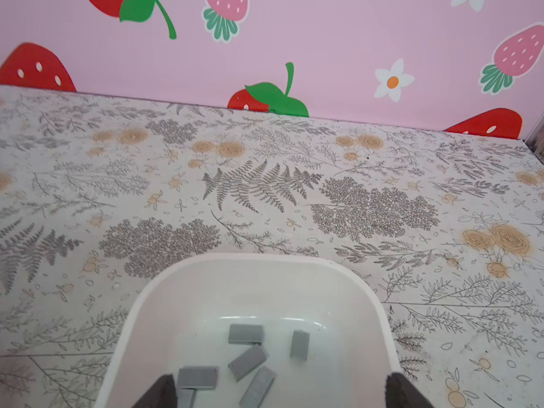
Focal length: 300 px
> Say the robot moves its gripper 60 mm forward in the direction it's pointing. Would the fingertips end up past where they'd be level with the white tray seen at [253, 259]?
No.
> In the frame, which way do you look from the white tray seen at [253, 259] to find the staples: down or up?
Down.
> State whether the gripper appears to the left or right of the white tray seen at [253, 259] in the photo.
Right.
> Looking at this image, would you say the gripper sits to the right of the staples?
Yes.
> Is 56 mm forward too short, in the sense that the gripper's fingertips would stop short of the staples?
Yes.
